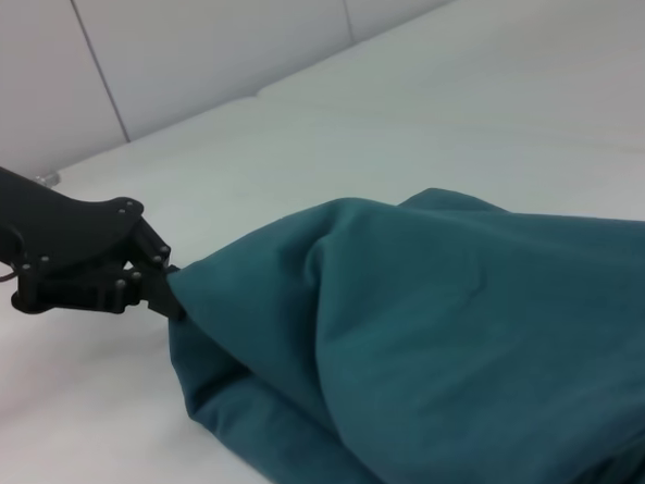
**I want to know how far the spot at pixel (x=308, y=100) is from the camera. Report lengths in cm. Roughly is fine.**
82 cm

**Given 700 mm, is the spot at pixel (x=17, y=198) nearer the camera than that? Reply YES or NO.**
YES

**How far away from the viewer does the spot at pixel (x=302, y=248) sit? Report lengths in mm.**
310 mm

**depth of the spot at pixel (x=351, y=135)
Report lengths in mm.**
669 mm

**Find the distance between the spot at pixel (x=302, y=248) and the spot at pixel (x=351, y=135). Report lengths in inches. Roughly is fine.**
15 in

